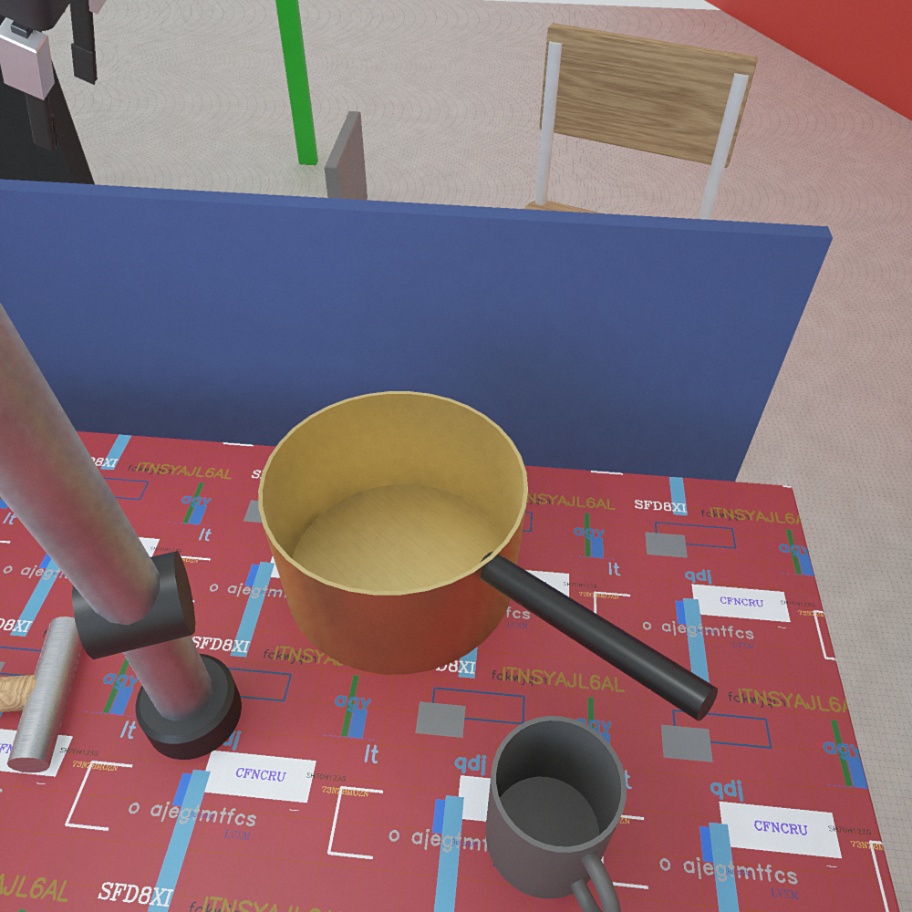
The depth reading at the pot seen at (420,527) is 70.3 centimeters.
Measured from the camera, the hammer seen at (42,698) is 56.7 centimeters away.
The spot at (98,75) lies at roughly 352.3 centimeters from the camera.
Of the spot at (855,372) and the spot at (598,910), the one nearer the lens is the spot at (598,910).
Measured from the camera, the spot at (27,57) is 49.3 centimeters away.
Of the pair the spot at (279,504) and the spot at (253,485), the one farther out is the spot at (253,485).
